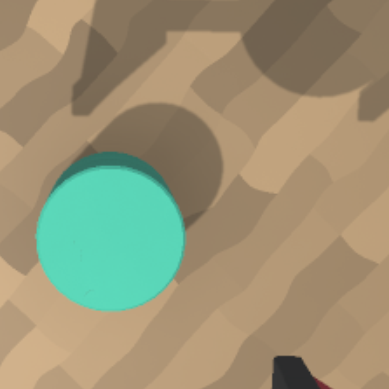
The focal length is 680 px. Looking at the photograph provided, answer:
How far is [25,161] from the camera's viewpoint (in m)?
0.27

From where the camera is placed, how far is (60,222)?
23.6cm

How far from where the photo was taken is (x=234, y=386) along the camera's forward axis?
0.30 meters

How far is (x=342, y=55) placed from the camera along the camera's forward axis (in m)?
0.28
